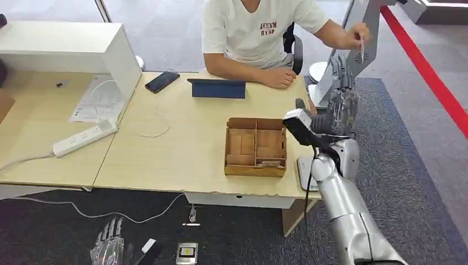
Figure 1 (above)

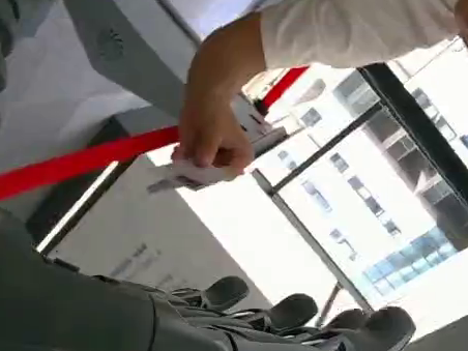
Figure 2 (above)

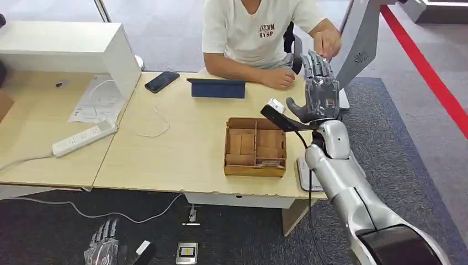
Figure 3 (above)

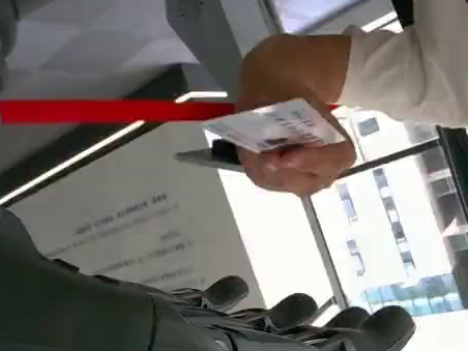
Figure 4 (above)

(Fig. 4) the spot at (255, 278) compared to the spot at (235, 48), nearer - the spot at (235, 48)
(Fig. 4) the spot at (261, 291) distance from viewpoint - 3.21 m
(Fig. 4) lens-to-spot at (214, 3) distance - 1.25 m
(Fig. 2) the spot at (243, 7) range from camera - 3.32 m
